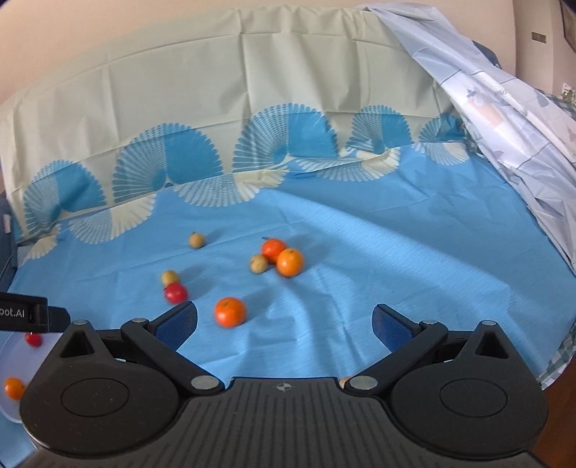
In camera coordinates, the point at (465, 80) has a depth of 53 cm.
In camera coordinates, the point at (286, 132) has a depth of 61 cm.
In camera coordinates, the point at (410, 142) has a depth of 73 cm.
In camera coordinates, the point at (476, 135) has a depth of 66 cm.
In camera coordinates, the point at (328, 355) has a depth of 27 cm.
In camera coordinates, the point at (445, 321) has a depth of 28 cm.
